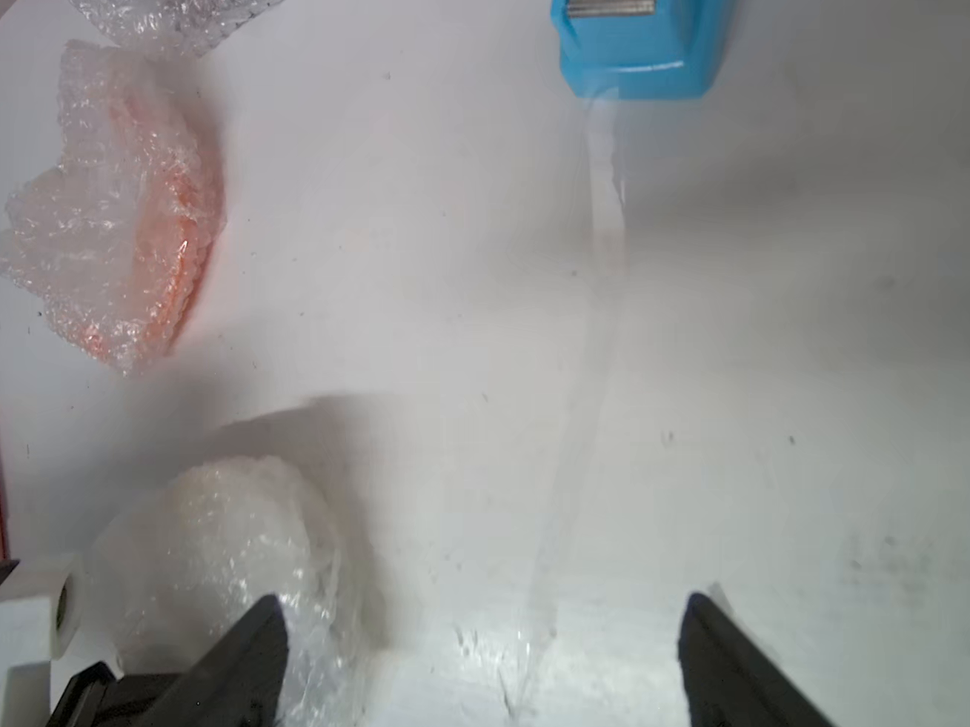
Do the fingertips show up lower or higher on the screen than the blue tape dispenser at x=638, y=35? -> lower
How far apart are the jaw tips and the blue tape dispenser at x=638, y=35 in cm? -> 14.6 cm
